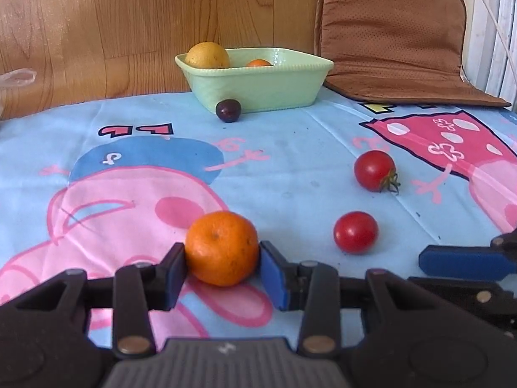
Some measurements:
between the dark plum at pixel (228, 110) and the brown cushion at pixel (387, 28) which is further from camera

That's the brown cushion.

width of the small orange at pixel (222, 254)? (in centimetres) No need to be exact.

About 3cm.

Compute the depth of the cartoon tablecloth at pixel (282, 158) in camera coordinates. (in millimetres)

It's 248mm away.

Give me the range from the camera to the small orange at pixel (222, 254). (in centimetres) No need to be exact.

Estimated at 14cm.

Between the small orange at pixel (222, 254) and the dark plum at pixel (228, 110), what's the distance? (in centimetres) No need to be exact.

That's roughly 20cm.

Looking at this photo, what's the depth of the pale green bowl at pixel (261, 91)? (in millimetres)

Around 319mm.

